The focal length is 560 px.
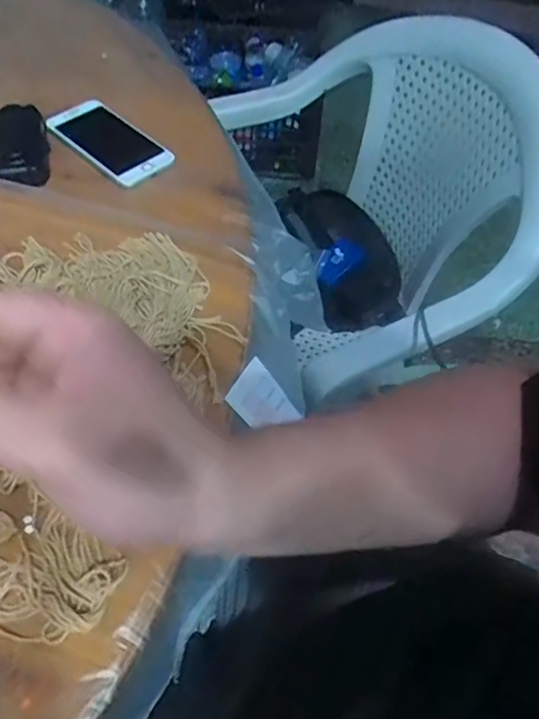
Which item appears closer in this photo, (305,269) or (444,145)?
(305,269)

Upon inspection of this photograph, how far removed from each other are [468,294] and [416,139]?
293mm

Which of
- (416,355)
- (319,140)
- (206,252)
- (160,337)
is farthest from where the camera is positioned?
(319,140)

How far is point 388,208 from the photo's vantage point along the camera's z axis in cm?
91.1

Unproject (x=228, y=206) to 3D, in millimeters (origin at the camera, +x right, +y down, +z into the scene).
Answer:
(-37, -139, 514)

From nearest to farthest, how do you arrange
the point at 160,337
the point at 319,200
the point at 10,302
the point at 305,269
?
the point at 10,302 < the point at 160,337 < the point at 305,269 < the point at 319,200

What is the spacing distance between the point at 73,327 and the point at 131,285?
0.219 m

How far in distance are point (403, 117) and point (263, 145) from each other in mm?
757

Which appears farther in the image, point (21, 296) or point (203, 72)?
point (203, 72)

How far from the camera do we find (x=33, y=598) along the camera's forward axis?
32.2cm

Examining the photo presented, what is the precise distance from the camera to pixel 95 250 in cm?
47.4

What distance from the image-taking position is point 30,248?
0.476m

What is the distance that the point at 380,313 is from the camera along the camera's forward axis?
0.922 m

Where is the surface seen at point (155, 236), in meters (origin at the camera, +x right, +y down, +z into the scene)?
(-0.098, -0.105, 0.483)

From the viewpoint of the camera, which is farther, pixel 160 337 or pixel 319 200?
pixel 319 200

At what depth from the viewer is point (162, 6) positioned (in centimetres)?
153.4

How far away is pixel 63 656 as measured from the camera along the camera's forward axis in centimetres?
31.1

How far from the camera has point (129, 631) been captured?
322 millimetres

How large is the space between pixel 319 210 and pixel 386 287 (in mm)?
183

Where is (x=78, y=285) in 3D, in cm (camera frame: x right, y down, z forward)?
(-14.8, -5.7, 43.6)

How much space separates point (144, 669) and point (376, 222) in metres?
0.766

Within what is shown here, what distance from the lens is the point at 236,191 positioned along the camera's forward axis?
1.744 feet

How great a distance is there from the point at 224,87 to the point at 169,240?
1.199 m
